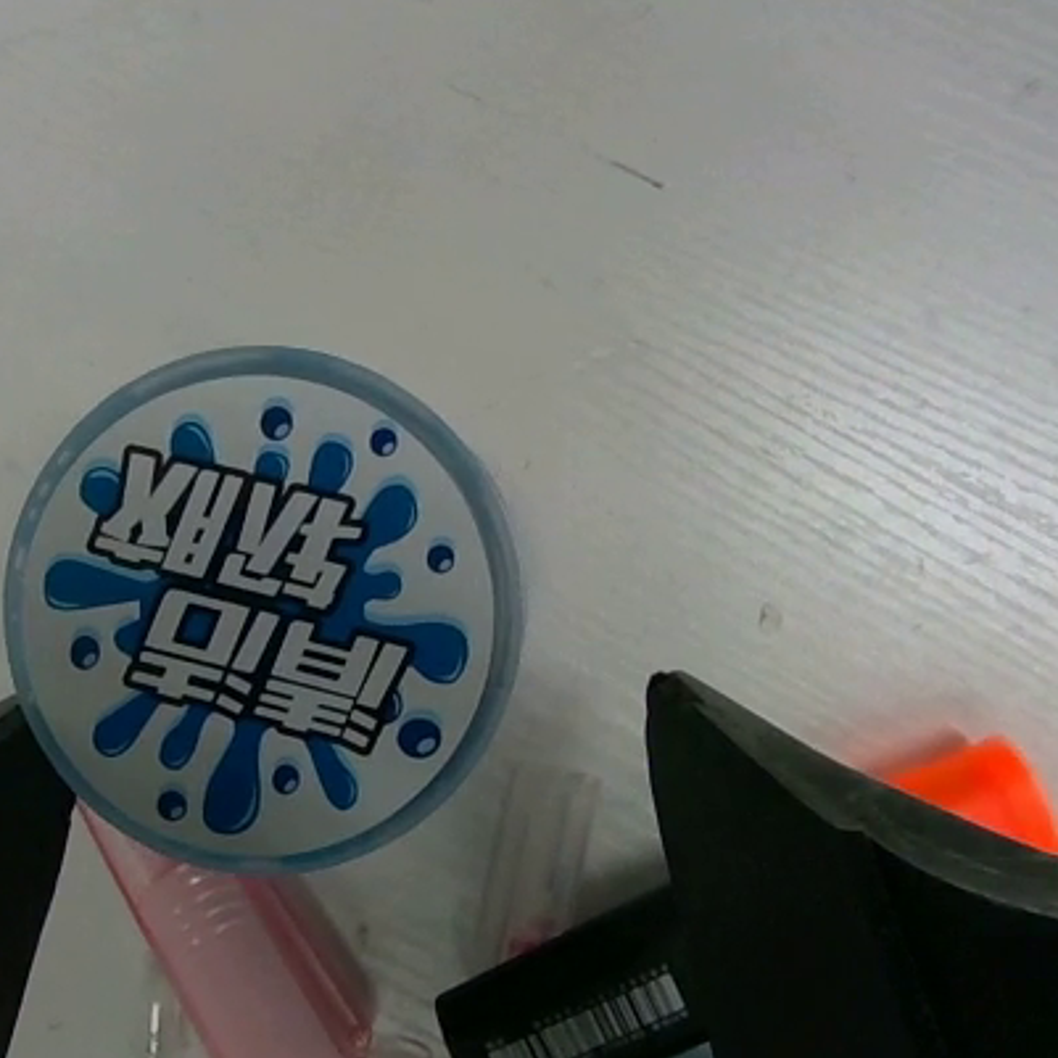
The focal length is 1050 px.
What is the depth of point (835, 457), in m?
0.183
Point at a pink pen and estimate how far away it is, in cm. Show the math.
Location: (273, 993)
Edge pixels: (167, 975), (307, 897)
Size in pixels = √((307 - 167)² + (975 - 897)²) = 160 px
Physical size ≈ 2.8 cm
Distance from the camera = focal length × physical size / size in pixels = 1050 × 2.8 / 160 = 18.4 cm
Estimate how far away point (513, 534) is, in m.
0.189
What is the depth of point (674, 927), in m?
0.167
